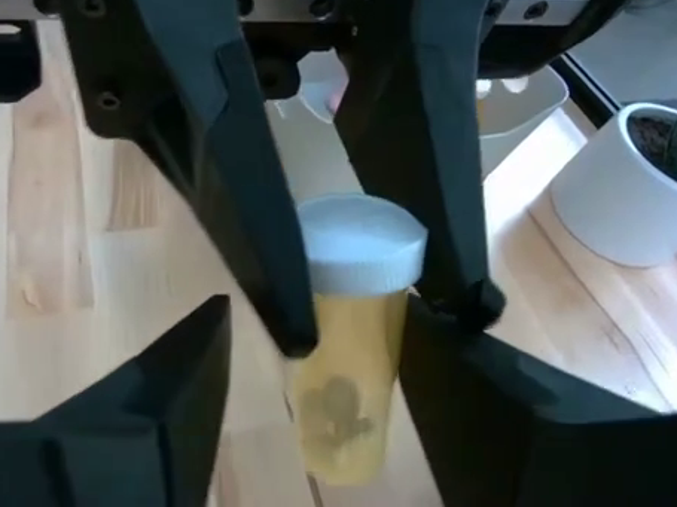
Prompt: hey which is nearer the gripper tips, the plant pot at <630, 211> or the round white cap at <365, 237>?
Response: round white cap

